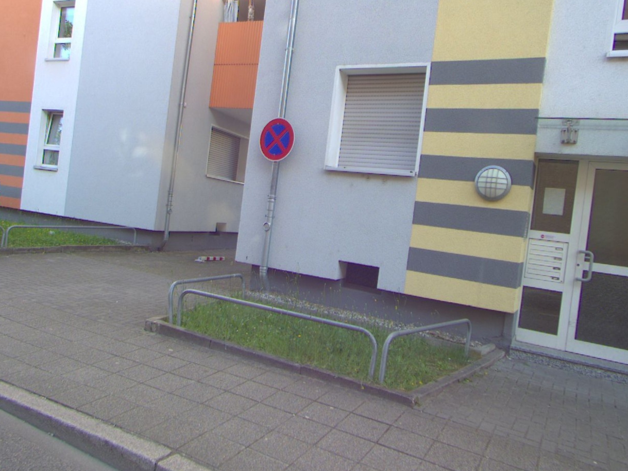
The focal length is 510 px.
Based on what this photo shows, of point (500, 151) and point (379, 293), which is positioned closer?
point (500, 151)

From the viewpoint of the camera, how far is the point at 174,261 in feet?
35.8

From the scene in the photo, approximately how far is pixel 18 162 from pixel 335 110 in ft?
34.5

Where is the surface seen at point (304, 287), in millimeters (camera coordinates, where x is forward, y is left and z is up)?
(7236, 144, -711)

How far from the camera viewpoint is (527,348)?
6.02 m

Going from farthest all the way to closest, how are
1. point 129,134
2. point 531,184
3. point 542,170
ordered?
point 129,134 > point 542,170 > point 531,184

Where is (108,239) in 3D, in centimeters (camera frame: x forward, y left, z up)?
(1136, 471, -8)

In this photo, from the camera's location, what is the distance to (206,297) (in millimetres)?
7385

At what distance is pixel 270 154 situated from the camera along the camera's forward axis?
7.11 meters

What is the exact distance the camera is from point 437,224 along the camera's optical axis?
20.5 feet

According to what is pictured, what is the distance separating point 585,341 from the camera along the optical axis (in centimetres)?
594

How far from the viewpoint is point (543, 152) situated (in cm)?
583

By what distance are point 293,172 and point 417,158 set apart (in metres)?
1.69

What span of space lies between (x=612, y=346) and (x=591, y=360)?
0.31m

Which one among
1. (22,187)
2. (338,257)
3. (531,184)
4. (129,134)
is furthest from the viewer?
(22,187)

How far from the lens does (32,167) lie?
13.1m

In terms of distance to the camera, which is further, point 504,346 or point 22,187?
point 22,187

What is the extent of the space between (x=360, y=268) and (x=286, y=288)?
1.14 m

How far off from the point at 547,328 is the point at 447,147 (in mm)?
2336

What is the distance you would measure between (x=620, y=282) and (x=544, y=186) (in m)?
1.27

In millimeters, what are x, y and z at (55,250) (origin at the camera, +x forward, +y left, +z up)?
(9651, 5074, -293)

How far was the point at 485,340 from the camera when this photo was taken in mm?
6173

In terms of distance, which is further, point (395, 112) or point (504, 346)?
point (395, 112)
